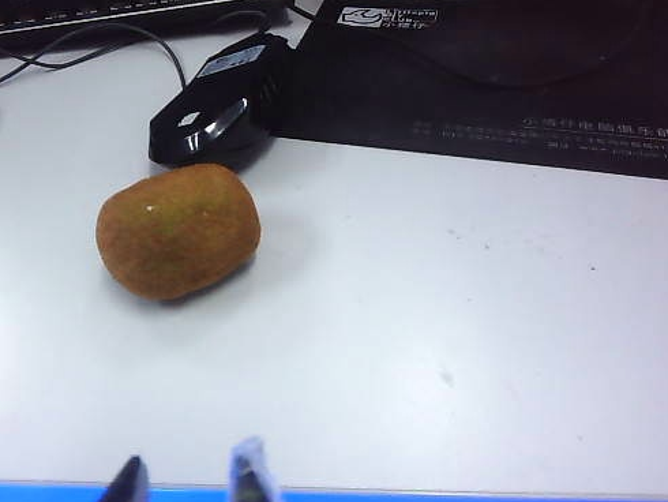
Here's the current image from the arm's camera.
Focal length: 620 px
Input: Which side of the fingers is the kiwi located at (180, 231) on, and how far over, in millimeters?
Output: left by 21
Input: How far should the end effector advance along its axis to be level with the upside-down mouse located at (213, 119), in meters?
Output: 0.235
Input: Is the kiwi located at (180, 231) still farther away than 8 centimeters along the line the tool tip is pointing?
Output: Yes
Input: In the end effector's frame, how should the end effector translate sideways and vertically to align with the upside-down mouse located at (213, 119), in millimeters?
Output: left by 13; down by 38
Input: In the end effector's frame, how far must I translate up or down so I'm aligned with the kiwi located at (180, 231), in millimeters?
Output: down by 53
